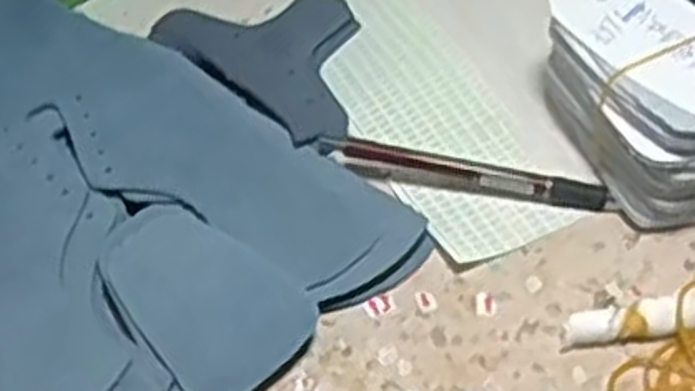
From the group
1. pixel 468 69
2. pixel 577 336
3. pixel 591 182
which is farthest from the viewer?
pixel 468 69

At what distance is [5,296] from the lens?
1.478 feet

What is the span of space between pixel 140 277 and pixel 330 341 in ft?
0.28

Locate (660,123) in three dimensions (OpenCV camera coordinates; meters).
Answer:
(0.124, -0.028, 0.430)

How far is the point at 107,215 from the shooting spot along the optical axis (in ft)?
1.57

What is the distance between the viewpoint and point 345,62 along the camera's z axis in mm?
552

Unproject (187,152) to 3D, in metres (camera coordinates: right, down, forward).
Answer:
(-0.076, -0.021, 0.500)

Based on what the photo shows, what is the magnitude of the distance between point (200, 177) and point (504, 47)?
0.17 metres

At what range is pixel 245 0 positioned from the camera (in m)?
0.59

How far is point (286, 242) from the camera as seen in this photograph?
46.0 cm

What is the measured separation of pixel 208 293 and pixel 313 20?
0.17 meters

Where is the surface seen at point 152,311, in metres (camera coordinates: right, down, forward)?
(-0.083, 0.049, 0.443)

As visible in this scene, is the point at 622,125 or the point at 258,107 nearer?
the point at 622,125

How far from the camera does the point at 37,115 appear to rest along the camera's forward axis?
52.2cm

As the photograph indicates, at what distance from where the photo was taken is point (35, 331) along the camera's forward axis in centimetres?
43.9

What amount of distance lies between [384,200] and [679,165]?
0.409 feet

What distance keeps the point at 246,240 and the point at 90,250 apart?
0.07m

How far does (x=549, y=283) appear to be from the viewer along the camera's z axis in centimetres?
45.8

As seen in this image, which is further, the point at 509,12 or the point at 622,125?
the point at 509,12

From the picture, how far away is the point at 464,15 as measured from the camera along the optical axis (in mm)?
560

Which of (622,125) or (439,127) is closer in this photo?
(622,125)

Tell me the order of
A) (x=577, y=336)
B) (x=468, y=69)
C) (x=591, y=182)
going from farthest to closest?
1. (x=468, y=69)
2. (x=591, y=182)
3. (x=577, y=336)

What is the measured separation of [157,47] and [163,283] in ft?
0.50
